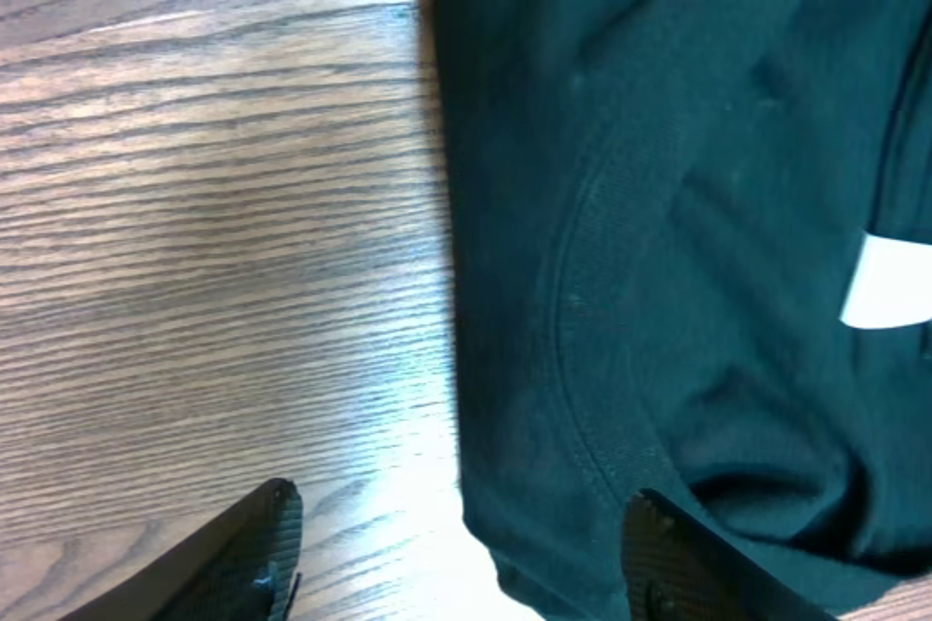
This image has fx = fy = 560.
In standard image coordinates, is the x value of the tag located at x=919, y=278 greater than half the image width?
Answer: yes
Would the tag located at x=919, y=278 mostly fit inside a crop of the image's right half?
Answer: yes
